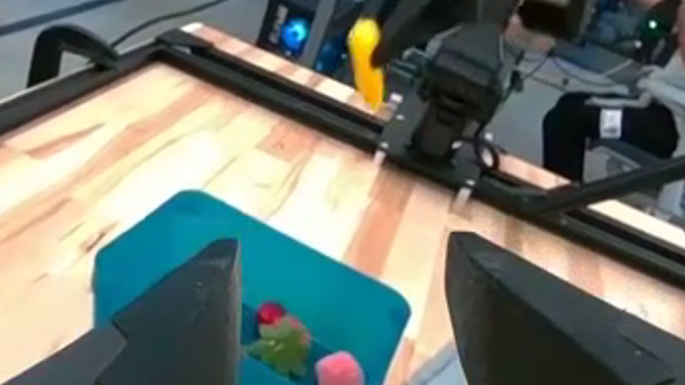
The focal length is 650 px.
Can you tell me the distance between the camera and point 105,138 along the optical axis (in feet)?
2.032

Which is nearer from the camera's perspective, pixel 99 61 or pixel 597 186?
pixel 99 61

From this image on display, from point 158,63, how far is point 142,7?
2.728 metres

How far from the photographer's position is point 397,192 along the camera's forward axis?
0.742 metres

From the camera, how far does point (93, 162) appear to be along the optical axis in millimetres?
580

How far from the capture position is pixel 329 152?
2.513 feet

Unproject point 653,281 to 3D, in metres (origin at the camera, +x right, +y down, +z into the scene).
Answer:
(0.351, 0.099, 0.783)

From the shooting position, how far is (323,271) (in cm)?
47.2

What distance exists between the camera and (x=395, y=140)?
803 millimetres

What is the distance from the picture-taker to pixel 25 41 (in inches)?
99.77

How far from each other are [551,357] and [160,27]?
327.7 cm

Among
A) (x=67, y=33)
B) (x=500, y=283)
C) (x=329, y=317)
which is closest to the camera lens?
(x=500, y=283)

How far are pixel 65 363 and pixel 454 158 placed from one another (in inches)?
30.08

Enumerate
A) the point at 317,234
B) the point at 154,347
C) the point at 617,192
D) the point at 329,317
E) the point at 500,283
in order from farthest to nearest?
the point at 617,192, the point at 317,234, the point at 329,317, the point at 500,283, the point at 154,347

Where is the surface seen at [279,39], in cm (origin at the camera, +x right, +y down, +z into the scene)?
(-26.4, -62.8, 262.9)

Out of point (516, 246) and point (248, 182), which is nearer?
point (248, 182)

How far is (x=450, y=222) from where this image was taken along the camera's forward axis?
726mm

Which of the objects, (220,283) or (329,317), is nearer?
(220,283)

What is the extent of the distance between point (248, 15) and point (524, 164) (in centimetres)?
306.9

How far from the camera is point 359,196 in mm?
707

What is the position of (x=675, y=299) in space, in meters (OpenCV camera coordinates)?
(0.365, 0.116, 0.764)

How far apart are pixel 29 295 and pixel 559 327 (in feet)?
1.397

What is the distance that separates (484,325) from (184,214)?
1.346ft
